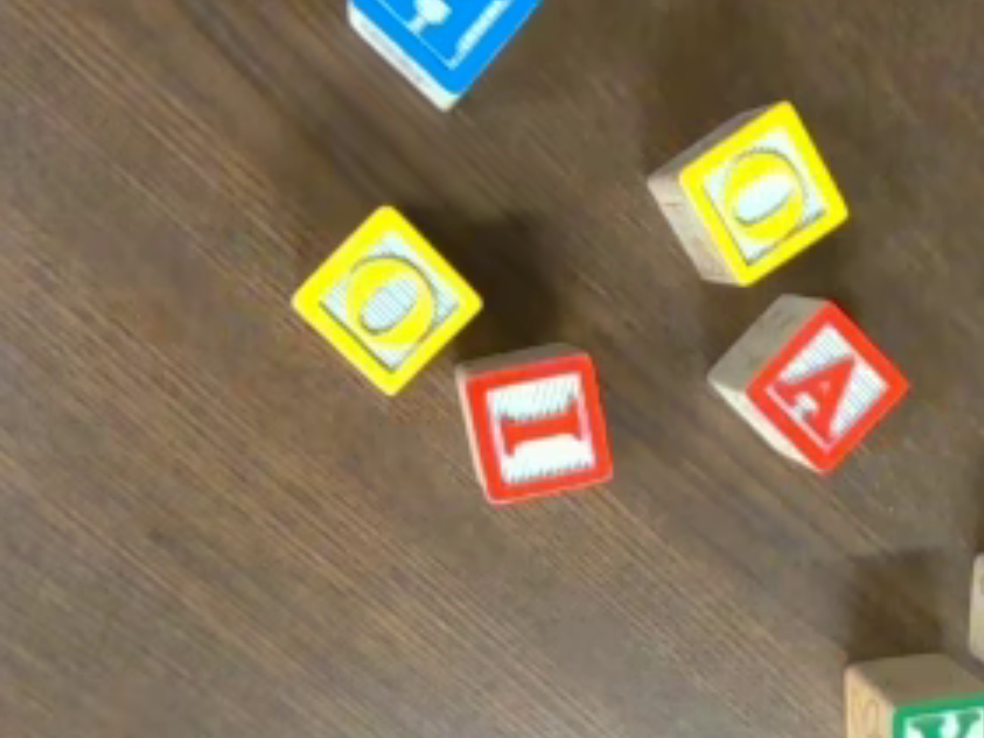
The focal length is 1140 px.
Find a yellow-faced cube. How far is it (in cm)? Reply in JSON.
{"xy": [390, 302], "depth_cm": 24.8}
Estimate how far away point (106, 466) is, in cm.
27.6
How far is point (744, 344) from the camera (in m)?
0.288
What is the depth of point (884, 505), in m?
0.312
